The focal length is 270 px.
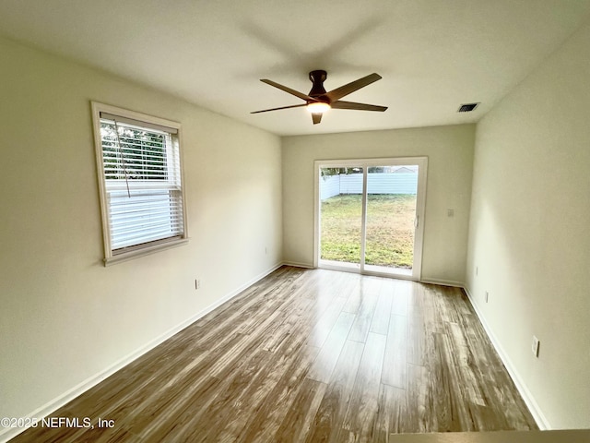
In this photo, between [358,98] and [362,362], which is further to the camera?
[358,98]

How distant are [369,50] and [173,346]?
302 centimetres

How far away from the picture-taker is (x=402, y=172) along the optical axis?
435cm

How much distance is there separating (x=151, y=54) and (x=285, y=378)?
8.53 ft

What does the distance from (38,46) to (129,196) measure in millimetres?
1134

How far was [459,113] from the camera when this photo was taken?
3318mm

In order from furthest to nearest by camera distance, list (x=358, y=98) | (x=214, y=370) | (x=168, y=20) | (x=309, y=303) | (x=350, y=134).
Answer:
(x=350, y=134)
(x=309, y=303)
(x=358, y=98)
(x=214, y=370)
(x=168, y=20)

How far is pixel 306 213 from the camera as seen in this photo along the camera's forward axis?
5.05 meters

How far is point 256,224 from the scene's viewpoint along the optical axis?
437cm

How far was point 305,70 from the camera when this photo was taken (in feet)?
7.07

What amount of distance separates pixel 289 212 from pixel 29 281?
3.81 metres

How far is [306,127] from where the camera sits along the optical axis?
4230 millimetres

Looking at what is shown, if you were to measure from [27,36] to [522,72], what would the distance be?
11.1ft

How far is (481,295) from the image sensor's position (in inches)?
126

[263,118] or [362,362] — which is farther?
[263,118]

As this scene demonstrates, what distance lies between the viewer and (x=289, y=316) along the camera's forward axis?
10.7ft

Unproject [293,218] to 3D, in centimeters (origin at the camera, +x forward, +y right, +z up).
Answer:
(516, -3, 6)

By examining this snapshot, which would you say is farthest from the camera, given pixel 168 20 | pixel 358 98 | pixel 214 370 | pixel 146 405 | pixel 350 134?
pixel 350 134

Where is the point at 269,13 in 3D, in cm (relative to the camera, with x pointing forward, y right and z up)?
(144, -13, 110)

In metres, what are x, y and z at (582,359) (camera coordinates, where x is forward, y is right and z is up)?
(1.40, 1.48, -0.71)

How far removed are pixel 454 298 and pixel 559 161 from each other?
2579 mm

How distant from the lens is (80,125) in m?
2.01

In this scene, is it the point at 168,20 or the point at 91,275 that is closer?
the point at 168,20
